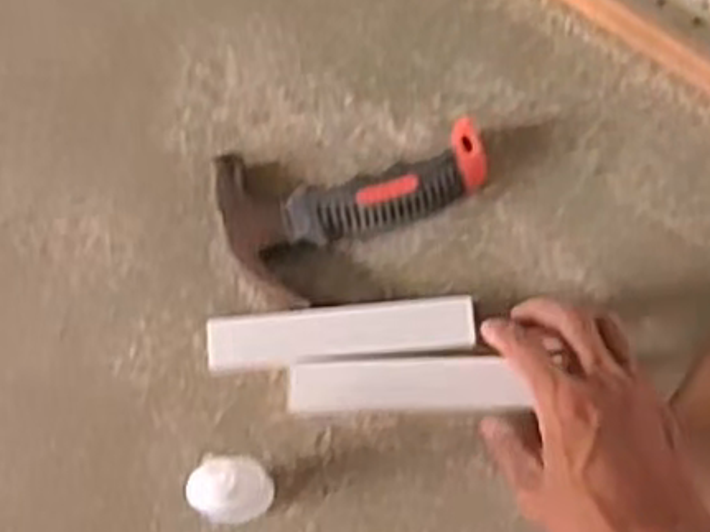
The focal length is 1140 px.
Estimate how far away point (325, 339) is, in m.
0.630
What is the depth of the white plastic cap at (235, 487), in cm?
59.0
